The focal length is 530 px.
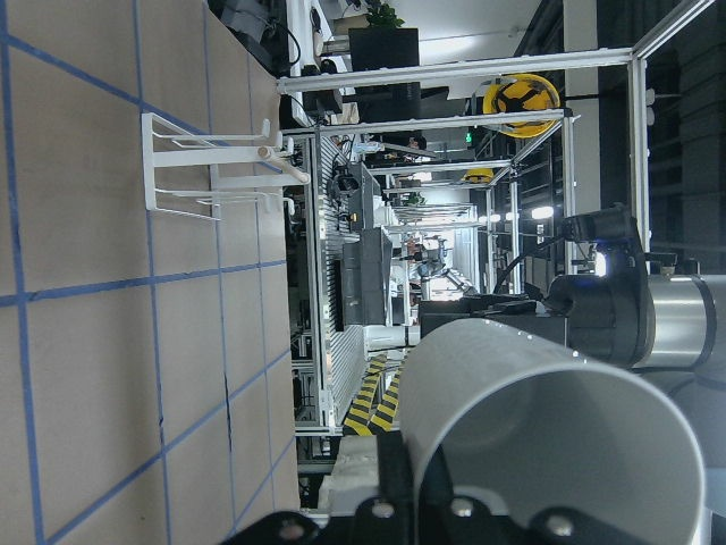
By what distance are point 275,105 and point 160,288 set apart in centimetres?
78.6

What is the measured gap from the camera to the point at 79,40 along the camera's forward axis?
582 mm

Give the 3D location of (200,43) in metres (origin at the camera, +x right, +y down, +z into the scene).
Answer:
(-0.288, -0.401, 0.913)

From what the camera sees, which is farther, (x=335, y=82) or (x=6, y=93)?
(x=335, y=82)

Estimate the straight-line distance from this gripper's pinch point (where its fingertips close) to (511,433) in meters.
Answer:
0.072

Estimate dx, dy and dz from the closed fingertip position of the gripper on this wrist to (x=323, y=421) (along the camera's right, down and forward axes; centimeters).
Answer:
(-17.5, 50.9, 186.8)

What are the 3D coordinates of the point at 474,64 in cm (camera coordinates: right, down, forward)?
(27.2, -52.8, 131.9)

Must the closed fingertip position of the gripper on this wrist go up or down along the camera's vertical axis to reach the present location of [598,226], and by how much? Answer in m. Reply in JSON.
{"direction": "up", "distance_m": 0.094}

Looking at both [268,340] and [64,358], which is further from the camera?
[268,340]

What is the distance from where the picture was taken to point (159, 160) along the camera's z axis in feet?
2.319

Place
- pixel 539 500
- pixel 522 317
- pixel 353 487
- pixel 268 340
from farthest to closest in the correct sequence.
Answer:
pixel 268 340 → pixel 522 317 → pixel 539 500 → pixel 353 487

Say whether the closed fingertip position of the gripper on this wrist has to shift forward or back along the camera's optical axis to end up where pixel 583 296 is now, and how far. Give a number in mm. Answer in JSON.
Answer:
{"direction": "forward", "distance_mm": 236}

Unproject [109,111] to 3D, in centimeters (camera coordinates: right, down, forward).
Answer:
(-30.9, -19.6, 63.3)

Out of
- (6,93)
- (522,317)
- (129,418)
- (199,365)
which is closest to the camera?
(522,317)

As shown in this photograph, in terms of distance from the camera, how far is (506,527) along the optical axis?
4.33 inches

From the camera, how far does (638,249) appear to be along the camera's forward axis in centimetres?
39.6

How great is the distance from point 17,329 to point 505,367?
491mm

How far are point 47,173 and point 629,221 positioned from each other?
53.4 cm

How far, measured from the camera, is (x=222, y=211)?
98.4 cm

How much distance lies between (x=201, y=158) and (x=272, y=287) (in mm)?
618

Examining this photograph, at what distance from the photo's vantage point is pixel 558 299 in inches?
16.46

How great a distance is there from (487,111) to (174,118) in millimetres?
1433

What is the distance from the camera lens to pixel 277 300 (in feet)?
4.368

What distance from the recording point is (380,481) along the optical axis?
128mm

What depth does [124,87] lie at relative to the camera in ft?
2.195

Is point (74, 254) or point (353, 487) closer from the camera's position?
point (353, 487)

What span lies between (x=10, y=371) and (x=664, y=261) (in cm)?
56.7
